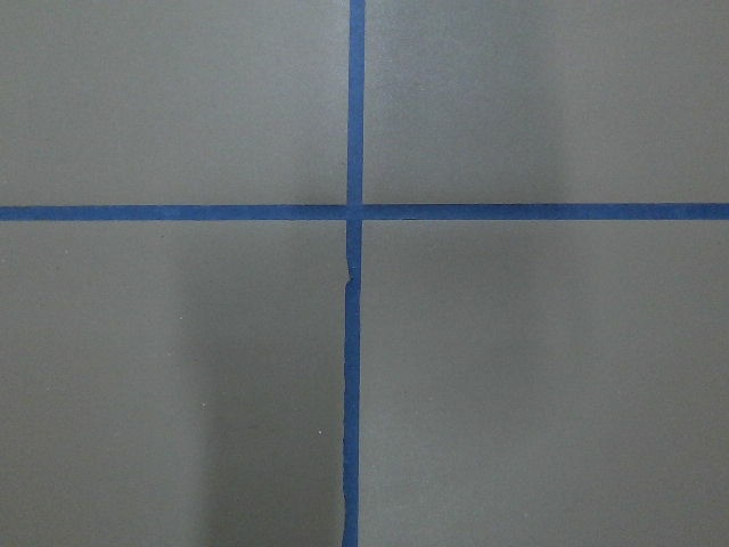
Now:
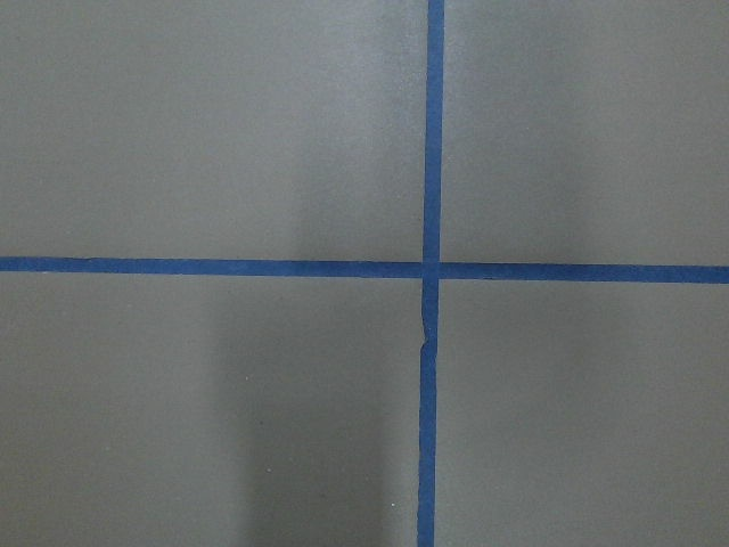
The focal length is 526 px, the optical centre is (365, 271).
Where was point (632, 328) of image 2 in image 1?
[540, 263]
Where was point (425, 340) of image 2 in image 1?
[349, 278]
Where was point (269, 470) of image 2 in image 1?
[203, 404]
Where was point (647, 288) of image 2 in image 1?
[553, 225]
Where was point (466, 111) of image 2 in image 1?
[385, 59]
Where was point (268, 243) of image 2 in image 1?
[199, 189]
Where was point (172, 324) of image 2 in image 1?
[109, 268]
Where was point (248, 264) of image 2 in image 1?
[180, 210]
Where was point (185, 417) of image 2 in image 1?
[122, 357]
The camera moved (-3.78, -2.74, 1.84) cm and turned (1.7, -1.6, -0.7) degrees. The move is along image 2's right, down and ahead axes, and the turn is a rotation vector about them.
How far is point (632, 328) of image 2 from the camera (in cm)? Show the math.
Match in image 1: (540, 263)
Lens distortion: small
Without the rotation = (540, 263) rotated by (-1.7, 1.6, 0.7) degrees = (556, 281)
Parallax in x = 556 − 632 = -76 px
Pixels from centre = 556 − 365 = 191 px
Depth = (focal length × move right − pixels from centre × move ahead) ÷ parallax = (526 × (-3.78) − 191 × 1.84) ÷ (-76) = (-1988.28 − 351.44) ÷ (-76) = -2339.72 ÷ (-76) = 30.8 cm
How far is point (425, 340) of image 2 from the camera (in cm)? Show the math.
Match in image 1: (349, 278)
Lens distortion: small
Without the rotation = (349, 278) rotated by (-1.7, 1.6, 0.7) degrees = (364, 294)
Parallax in x = 364 − 425 = -61 px
Pixels from centre = 364 − 365 = -1 px
Depth = (focal length × move right − pixels from centre × move ahead) ÷ parallax = (526 × (-3.78) − (-1) × 1.84) ÷ (-61) = (-1988.28 − (-1.84)) ÷ (-61) = -1986.44 ÷ (-61) = 32.6 cm
